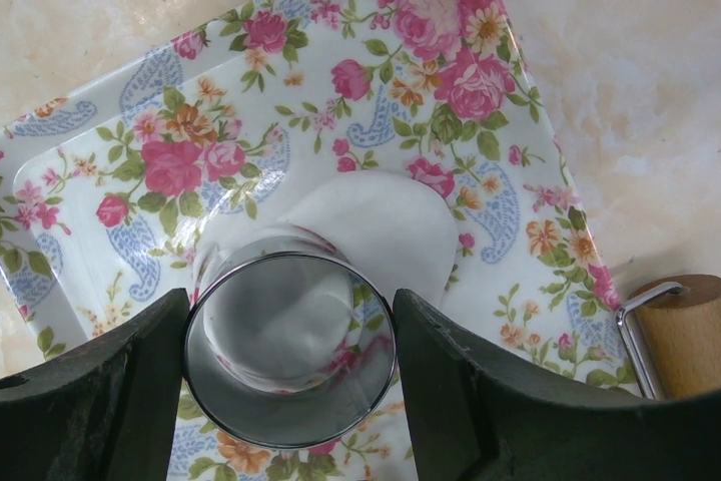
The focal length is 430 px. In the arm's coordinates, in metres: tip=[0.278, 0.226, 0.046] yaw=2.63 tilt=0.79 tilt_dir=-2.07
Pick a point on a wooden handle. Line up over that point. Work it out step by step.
Wooden handle: pixel (685, 320)
Going straight down, the gripper lands at: (296, 295)
Gap right in the picture ≈ 0.140 m
Gap up in the picture ≈ -0.006 m
Picture right, in the arm's axes = (cos(yaw), sin(yaw)) = (cos(2.63), sin(2.63)) = (-0.872, 0.490)
Picture up, in the arm's axes = (-sin(yaw), cos(yaw)) = (-0.490, -0.872)
Move = gap right · picture right + gap up · picture up = 0.140 · (-0.872, 0.490) + (-0.006) · (-0.490, -0.872) = (-0.119, 0.074) m
Goal = tip + move = (0.278, 0.226) + (-0.119, 0.074) = (0.159, 0.300) m
Distance to move = √((-0.119)² + 0.074²) = 0.140 m
Already lined up (within 0.02 m)? 0.140 ≥ 0.02, so no
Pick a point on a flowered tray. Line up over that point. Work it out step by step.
Flowered tray: pixel (307, 90)
Going straight down, the gripper lands at: (296, 295)
Gap right in the picture ≈ 0.004 m
Gap up in the picture ≈ 0.079 m
Picture right, in the arm's axes = (cos(yaw), sin(yaw)) = (cos(2.63), sin(2.63)) = (-0.872, 0.490)
Picture up, in the arm's axes = (-sin(yaw), cos(yaw)) = (-0.490, -0.872)
Move = gap right · picture right + gap up · picture up = 0.004 · (-0.872, 0.490) + 0.079 · (-0.490, -0.872) = (-0.042, -0.067) m
Goal = tip + move = (0.278, 0.226) + (-0.042, -0.067) = (0.236, 0.159) m
Distance to move = √((-0.042)² + (-0.067)²) = 0.079 m
Already lined up (within 0.02 m)? 0.079 ≥ 0.02, so no
